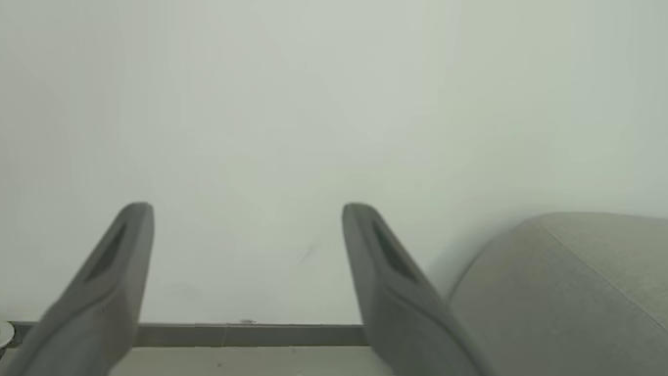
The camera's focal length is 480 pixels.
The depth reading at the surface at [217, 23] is 49.7 centimetres.
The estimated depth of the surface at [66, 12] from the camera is 43.7 centimetres.
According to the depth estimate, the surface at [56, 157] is 51.2 centimetres from the camera.
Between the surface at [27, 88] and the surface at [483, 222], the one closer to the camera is the surface at [27, 88].
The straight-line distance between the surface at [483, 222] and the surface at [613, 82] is 26.8 centimetres.
